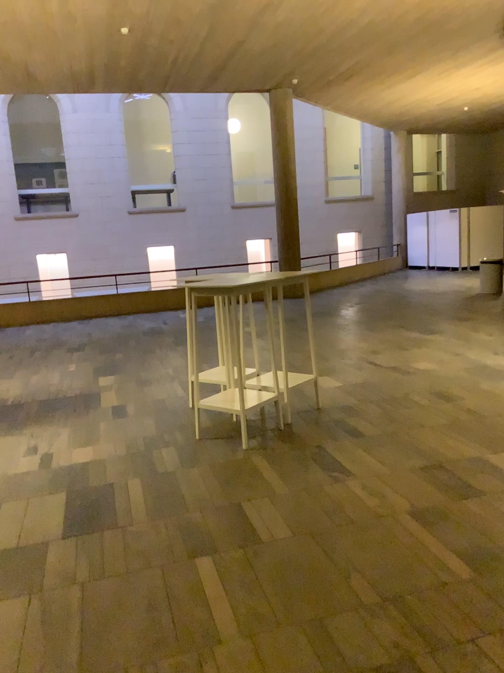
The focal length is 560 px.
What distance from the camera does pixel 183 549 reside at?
8.89 feet

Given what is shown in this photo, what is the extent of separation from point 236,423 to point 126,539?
1655 mm

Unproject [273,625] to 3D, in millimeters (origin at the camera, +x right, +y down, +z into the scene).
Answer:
(85, 1131, 2127)

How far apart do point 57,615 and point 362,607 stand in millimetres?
1236

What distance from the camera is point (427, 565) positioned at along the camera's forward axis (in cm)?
244

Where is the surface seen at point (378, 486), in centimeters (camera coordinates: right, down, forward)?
(74, 91, 323)

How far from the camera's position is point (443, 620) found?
82.6 inches

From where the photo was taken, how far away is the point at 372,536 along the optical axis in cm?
271

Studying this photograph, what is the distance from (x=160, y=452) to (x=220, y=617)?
1.91 m

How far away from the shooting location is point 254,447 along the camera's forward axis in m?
3.97

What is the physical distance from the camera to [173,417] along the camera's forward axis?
4715mm

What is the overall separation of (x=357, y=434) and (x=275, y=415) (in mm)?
701

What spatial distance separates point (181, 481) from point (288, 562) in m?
1.14

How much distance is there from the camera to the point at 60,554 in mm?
2740

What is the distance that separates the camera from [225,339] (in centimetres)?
438

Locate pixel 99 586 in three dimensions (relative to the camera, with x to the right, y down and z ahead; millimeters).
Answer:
(-667, 1134, 2459)

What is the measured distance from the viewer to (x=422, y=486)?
10.5 ft
